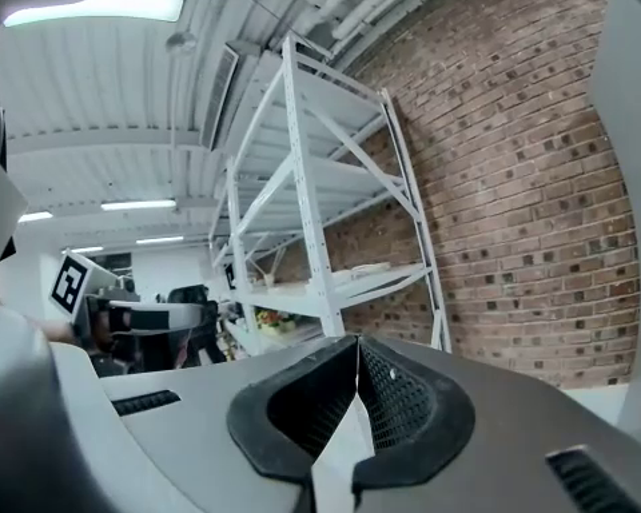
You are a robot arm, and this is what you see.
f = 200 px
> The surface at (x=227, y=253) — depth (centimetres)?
194.9 centimetres
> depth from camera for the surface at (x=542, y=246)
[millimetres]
487 millimetres
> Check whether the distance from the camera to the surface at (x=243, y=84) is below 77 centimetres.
No
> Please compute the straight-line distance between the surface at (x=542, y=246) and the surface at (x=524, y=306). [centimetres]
26.3 centimetres
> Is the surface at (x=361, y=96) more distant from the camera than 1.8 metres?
No
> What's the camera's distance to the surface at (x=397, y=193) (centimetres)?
76.6 centimetres
